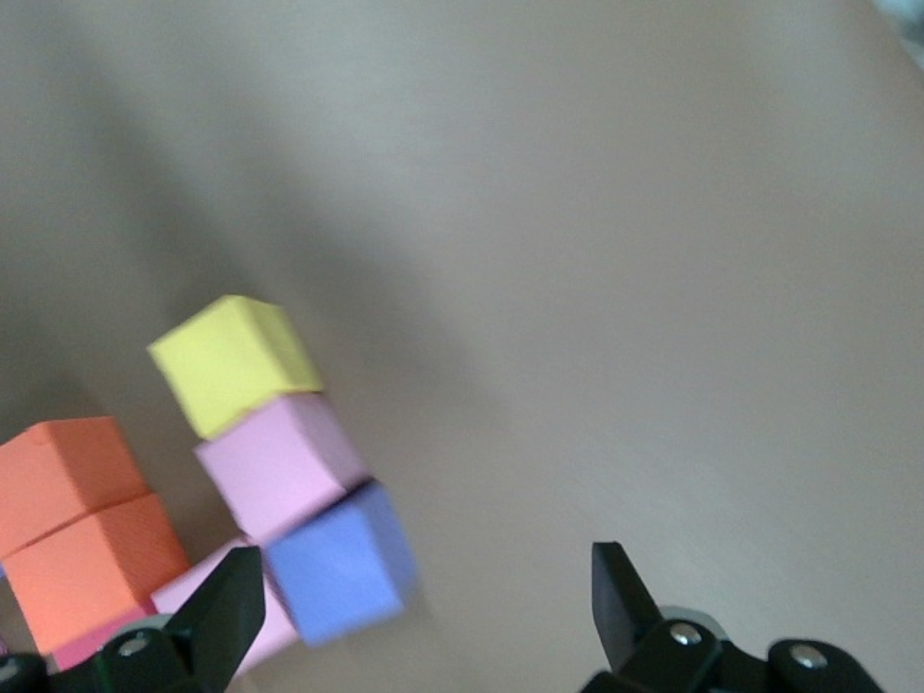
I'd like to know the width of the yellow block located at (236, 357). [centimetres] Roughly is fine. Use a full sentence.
A grasp on the yellow block located at (236, 357) requires a jaw opening of about 8 centimetres.
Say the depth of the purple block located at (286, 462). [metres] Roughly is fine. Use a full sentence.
The z-distance from the camera to the purple block located at (286, 462) is 0.31 metres.
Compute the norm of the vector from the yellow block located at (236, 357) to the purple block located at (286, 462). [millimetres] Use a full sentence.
From the yellow block located at (236, 357) to the purple block located at (286, 462) it is 70 millimetres.
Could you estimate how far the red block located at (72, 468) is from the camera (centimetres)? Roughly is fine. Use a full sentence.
From the lens, the red block located at (72, 468) is about 33 centimetres away.
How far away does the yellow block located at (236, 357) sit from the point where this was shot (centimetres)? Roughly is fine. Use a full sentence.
The yellow block located at (236, 357) has a depth from the camera of 32 centimetres.
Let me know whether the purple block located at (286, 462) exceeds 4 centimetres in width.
Yes
